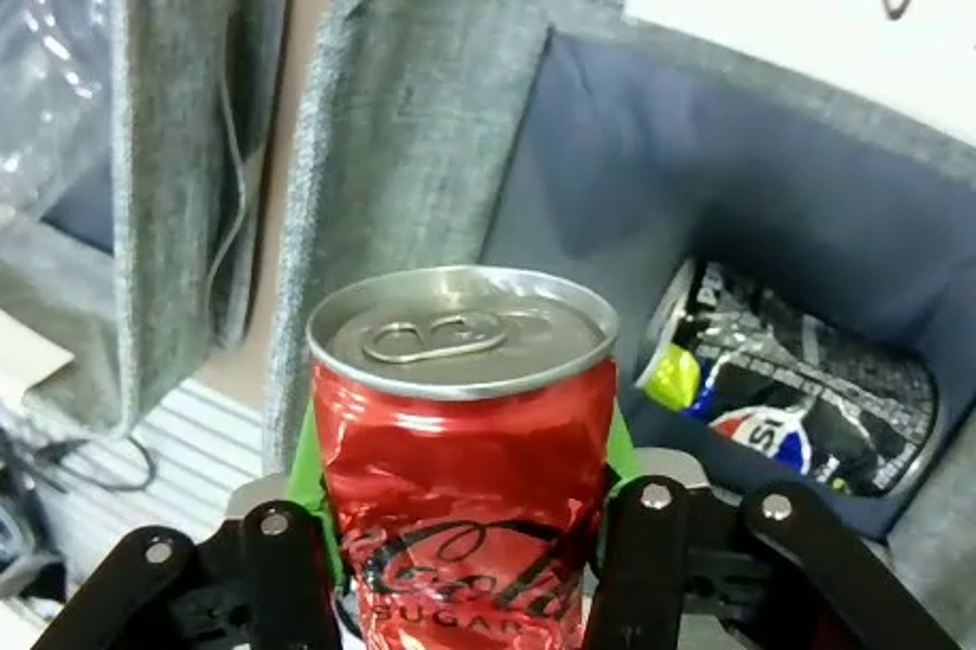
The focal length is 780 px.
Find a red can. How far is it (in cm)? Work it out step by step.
Pixel: (420, 459)
Edge pixels: (324, 470), (604, 470)
Size in the image = 604 - 324 = 280 px
Actual size ≈ 4.3 cm
Distance = focal length * actual size / size in the image = 780 * 4.3 / 280 = 12.0 cm
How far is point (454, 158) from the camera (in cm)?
27.1
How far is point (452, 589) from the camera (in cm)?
11.6
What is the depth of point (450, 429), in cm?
10.9
